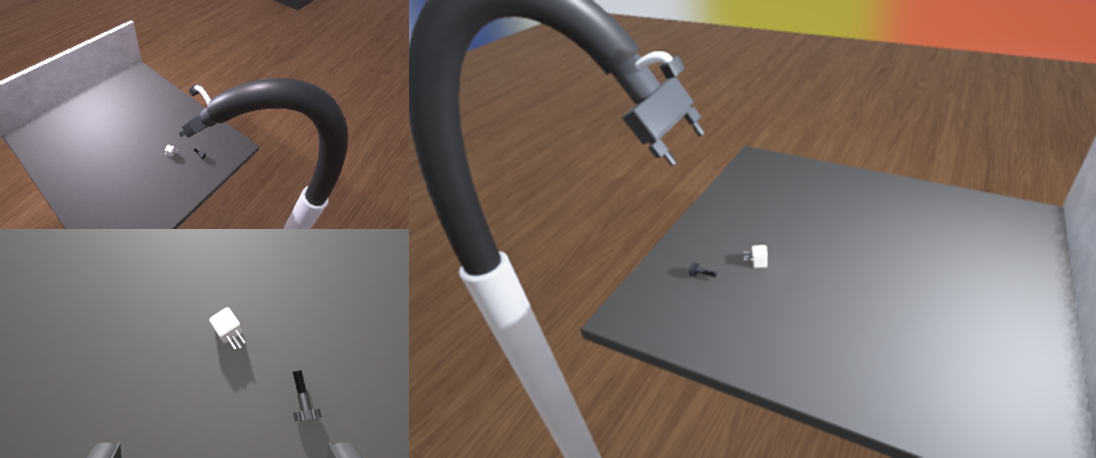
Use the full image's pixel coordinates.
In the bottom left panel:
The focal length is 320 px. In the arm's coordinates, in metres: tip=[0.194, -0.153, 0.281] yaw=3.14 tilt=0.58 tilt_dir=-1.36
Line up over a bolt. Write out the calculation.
Bolt: at (304, 400)
Going straight down, the gripper lands at: (254, 435)
Gap right in the image: about 0.055 m
Gap up in the image: about 0.036 m
Image right, in the arm's axes = (cos(yaw), sin(yaw)) = (cos(3.14), sin(3.14)) = (-1.000, 0.002)
Image up, in the arm's axes = (-sin(yaw), cos(yaw)) = (-0.002, -1.000)
Move = gap right * image right + gap up * image up = 0.055 * (-1.000, 0.002) + 0.036 * (-0.002, -1.000) = (-0.055, -0.036) m
New position = tip + move = (0.194, -0.153) + (-0.055, -0.036) = (0.139, -0.189) m
Distance to move = sqrt((-0.055)^2 + (-0.036)^2) = 0.066 m
Lined up already (within 0.02 m)? 0.066 >= 0.02, so no
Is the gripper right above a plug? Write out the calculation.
Plug: at (227, 326)
Going straight down, the gripper lands at: (254, 435)
Gap right in the image: about -0.025 m
Gap up in the image: about 0.117 m
Image right, in the arm's axes = (cos(yaw), sin(yaw)) = (cos(3.14), sin(3.14)) = (-1.000, 0.002)
Image up, in the arm's axes = (-sin(yaw), cos(yaw)) = (-0.002, -1.000)
Move = gap right * image right + gap up * image up = -0.025 * (-1.000, 0.002) + 0.117 * (-0.002, -1.000) = (0.025, -0.117) m
New position = tip + move = (0.194, -0.153) + (0.025, -0.117) = (0.219, -0.270) m
Distance to move = sqrt(0.025^2 + (-0.117)^2) = 0.120 m
Lined up (within 0.02 m)? 0.120 >= 0.02, so no
